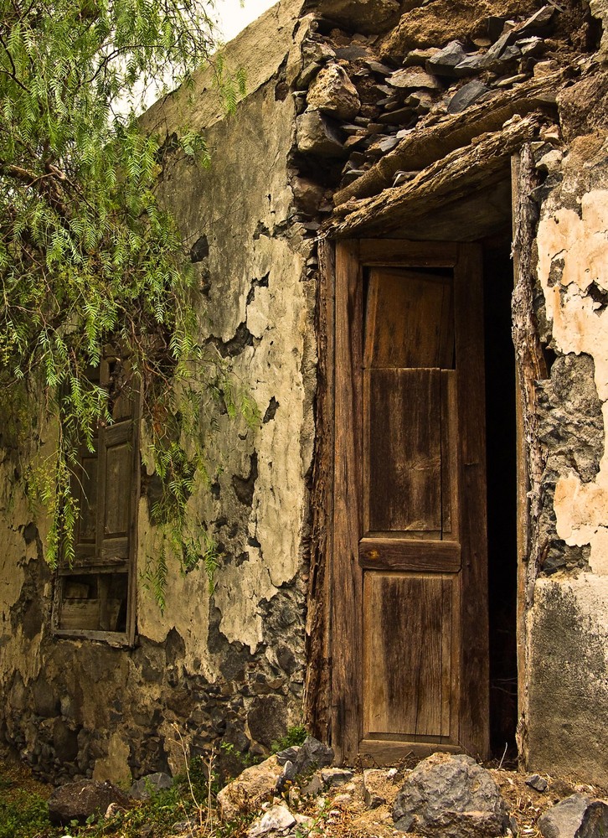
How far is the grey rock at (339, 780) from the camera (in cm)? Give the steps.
Edges: (322, 780), (353, 773)
True size ≈ 12.4 cm
Size in pixels = √((353 - 322)² + (780 - 773)²) = 32 px
Focal length ≈ 950 px
Distance from the camera = focal length · true size / size in pixels = 950 · 12.4 / 32 = 368.1 cm
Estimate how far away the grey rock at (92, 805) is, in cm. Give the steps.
Edges: (47, 810), (122, 791)
True size ≈ 34.8 cm
Size in pixels = √((122 - 47)² + (810 - 791)²) = 77 px
Distance from the camera = focal length · true size / size in pixels = 950 · 34.8 / 77 = 429.4 cm
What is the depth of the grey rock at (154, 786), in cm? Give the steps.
Edges: (130, 796), (171, 776)
True size ≈ 21.5 cm
Size in pixels = √((171 - 130)² + (796 - 776)²) = 46 px
Distance from the camera = focal length · true size / size in pixels = 950 · 21.5 / 46 = 444.0 cm
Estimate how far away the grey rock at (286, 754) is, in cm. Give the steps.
Edges: (275, 756), (300, 747)
True size ≈ 10.2 cm
Size in pixels = √((300 - 275)² + (756 - 747)²) = 27 px
Distance from the camera = focal length · true size / size in pixels = 950 · 10.2 / 27 = 358.9 cm
